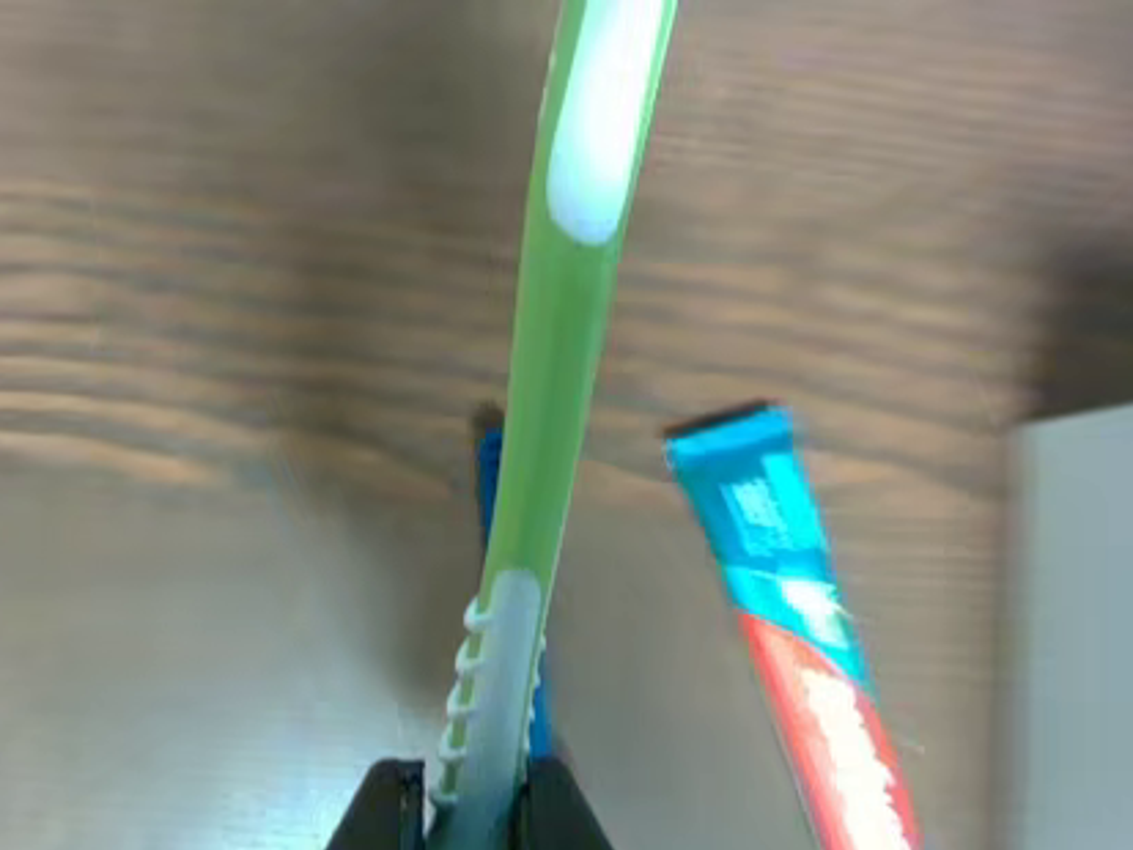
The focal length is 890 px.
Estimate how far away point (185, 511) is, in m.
0.241
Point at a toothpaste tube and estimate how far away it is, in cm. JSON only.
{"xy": [731, 451], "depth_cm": 24.4}
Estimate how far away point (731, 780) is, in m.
0.245
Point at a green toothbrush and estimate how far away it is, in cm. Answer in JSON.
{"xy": [610, 50], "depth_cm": 8.0}
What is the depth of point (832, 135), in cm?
25.9
